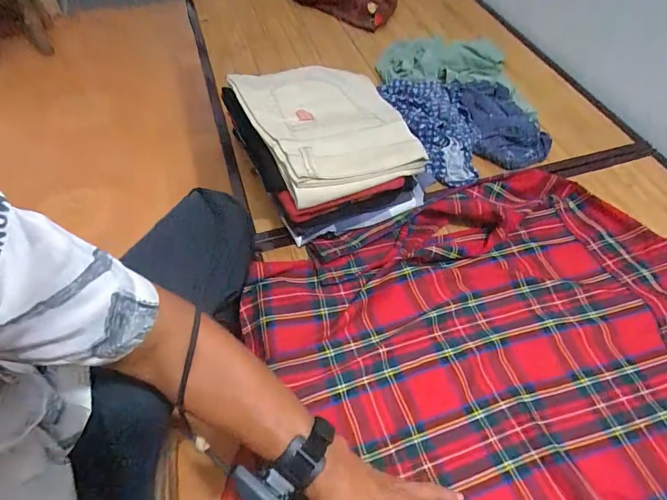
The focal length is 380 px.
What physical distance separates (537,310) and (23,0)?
187.0 cm

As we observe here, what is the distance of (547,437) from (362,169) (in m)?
0.41

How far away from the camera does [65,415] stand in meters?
0.38

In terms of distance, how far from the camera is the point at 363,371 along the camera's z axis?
1.566ft

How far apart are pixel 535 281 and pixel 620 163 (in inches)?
14.38

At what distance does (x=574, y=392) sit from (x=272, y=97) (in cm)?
67.7

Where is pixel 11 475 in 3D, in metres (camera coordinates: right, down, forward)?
(-0.241, 0.169, 0.287)

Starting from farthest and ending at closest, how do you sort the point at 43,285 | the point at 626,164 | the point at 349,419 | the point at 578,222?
1. the point at 626,164
2. the point at 578,222
3. the point at 349,419
4. the point at 43,285

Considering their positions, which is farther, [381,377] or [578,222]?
[578,222]

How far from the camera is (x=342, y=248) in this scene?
56.3 cm

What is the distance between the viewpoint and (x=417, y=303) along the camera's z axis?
56.9 cm

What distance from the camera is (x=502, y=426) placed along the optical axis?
457 mm

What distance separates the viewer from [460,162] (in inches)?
28.10

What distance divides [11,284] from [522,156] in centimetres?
76.6

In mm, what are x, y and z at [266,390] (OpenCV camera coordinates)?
(-62, 130, 353)

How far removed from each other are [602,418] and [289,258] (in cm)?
45.5

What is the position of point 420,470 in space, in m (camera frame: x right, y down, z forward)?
(0.097, 0.246, 0.427)

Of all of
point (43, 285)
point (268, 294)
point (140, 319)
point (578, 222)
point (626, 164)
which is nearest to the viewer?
point (43, 285)

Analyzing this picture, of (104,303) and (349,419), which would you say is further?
(349,419)

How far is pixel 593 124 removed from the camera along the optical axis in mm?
936

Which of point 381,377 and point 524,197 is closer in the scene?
point 381,377

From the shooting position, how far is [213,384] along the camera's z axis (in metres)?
0.34

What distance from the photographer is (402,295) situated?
56.8 cm
